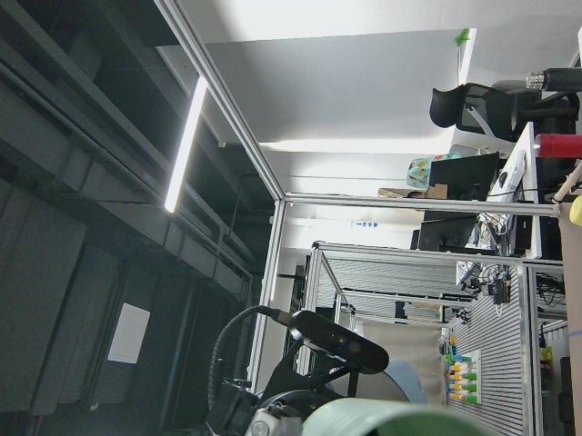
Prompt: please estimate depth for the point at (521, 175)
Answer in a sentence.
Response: From the viewpoint of this photo, the point at (521, 175) is 2.10 m away.

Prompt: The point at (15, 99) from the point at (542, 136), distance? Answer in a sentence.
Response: The point at (15, 99) and the point at (542, 136) are 2.53 m apart.

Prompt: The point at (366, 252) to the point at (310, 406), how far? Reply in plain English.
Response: Straight-line distance, the point at (366, 252) to the point at (310, 406): 1.83 m.

